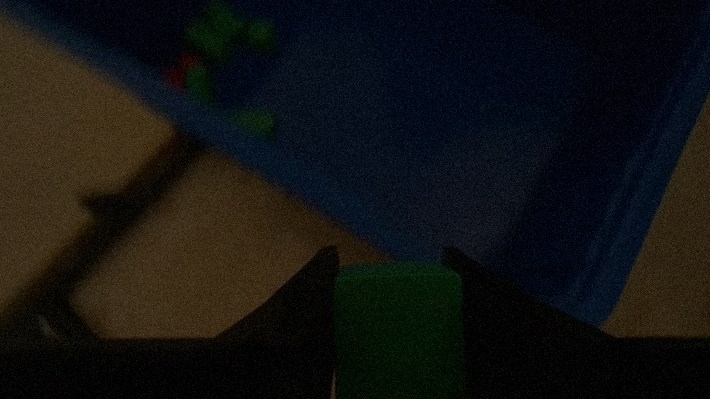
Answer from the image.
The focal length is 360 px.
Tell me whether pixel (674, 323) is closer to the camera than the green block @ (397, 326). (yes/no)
No
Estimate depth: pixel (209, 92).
49 cm
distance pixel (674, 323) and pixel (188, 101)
53 cm
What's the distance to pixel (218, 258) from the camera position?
46 cm
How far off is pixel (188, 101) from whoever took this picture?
28 cm
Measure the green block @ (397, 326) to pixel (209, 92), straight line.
49 cm
